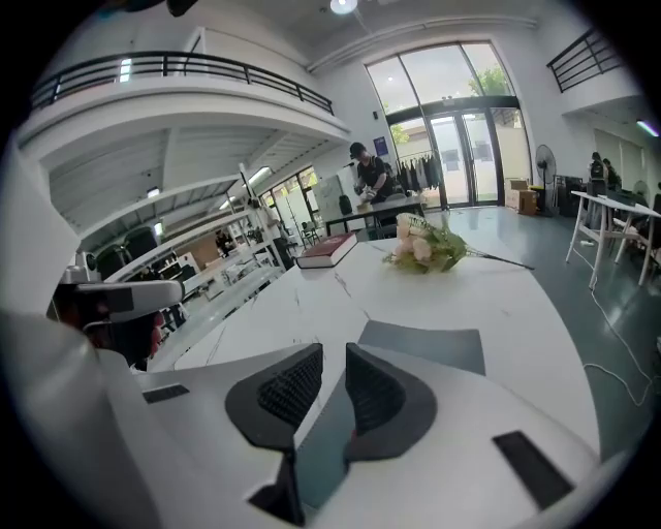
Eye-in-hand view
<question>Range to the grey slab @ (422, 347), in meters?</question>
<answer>0.174m from the camera.</answer>
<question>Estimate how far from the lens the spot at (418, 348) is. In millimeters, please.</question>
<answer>That's 175mm.</answer>
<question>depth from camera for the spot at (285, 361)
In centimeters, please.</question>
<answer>7.6cm, roughly.</answer>
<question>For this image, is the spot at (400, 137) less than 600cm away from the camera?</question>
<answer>yes</answer>
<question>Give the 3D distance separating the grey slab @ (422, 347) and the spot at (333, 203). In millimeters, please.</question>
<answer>Looks like 4667mm.</answer>
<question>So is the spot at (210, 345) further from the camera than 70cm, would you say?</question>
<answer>no</answer>
